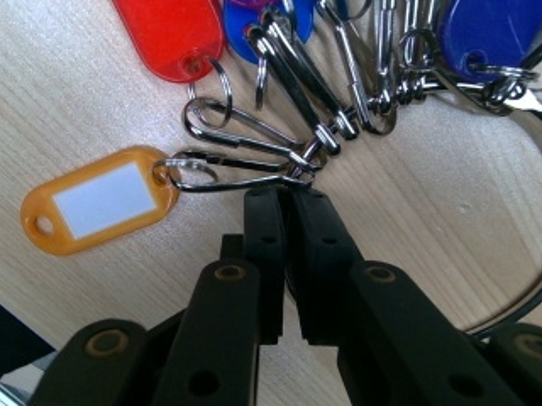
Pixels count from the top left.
**Question:** How far into the scene is the blue tag located at (485, 29), counting from the camera?
**Answer:** 82 mm

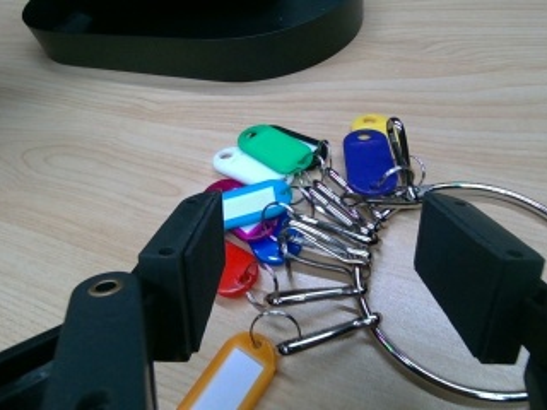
**Question:** How far into the scene is the point at (352, 380), counting from the camera?
**Answer:** 122 mm

